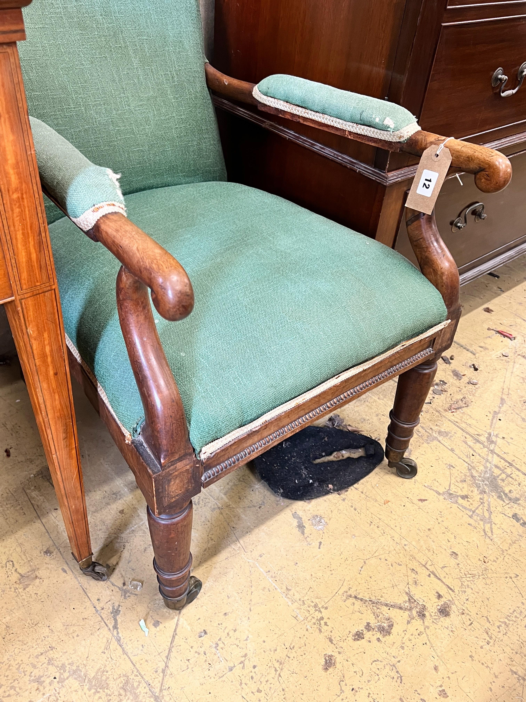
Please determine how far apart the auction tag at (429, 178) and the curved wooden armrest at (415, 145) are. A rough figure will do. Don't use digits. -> Five centimetres.
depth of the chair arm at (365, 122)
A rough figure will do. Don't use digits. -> One hundred eleven centimetres.
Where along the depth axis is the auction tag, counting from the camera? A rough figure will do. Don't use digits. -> One hundred nine centimetres.
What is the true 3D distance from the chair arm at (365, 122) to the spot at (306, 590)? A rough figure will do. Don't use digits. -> Seventy centimetres.
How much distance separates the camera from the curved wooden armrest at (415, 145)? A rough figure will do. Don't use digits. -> One hundred nine centimetres.
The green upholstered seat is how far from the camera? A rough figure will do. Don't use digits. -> One hundred one centimetres.
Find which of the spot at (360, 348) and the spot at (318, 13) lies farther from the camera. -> The spot at (318, 13).
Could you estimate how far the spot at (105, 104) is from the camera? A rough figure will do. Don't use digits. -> One hundred twenty-one centimetres.
